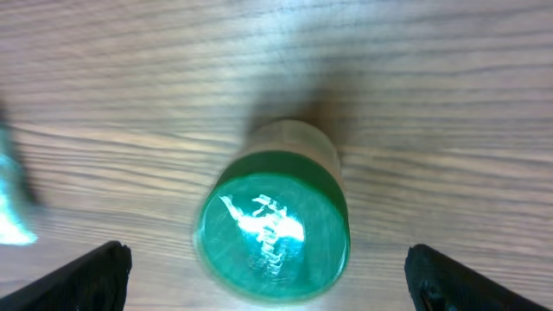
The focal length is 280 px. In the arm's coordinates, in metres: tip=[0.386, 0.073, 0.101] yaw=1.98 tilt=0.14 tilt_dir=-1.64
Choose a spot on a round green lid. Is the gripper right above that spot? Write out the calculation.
Round green lid: at (273, 232)
Where the gripper would land: (279, 227)
Gap right in the image ≈ -0.002 m
Gap up in the image ≈ -0.002 m
Image right, in the arm's axes = (cos(yaw), sin(yaw)) = (cos(1.98), sin(1.98)) = (-0.398, 0.917)
Image up, in the arm's axes = (-sin(yaw), cos(yaw)) = (-0.917, -0.398)
Move = gap right × image right + gap up × image up = -0.002 × (-0.398, 0.917) + (-0.002) × (-0.917, -0.398) = (0.003, -0.001) m
New position = tip + move = (0.386, 0.073) + (0.003, -0.001) = (0.389, 0.072) m
Length of the move = √(0.003² + (-0.001)²) = 0.003 m
Lined up (within 0.02 m)? 0.003 < 0.02, so yes
